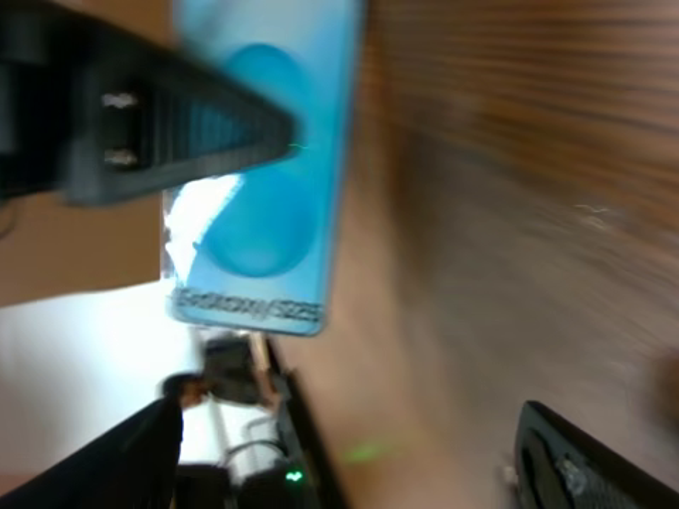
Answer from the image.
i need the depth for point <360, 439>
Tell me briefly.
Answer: 31.8 cm from the camera.
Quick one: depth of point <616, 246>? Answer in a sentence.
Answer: It's 8.8 cm away.
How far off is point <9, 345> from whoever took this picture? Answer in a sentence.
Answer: I'd say 284.5 cm.
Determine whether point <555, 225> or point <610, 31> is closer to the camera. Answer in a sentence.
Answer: Point <610, 31> is nearer.
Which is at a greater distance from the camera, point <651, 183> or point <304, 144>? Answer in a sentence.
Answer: The more distant is point <304, 144>.
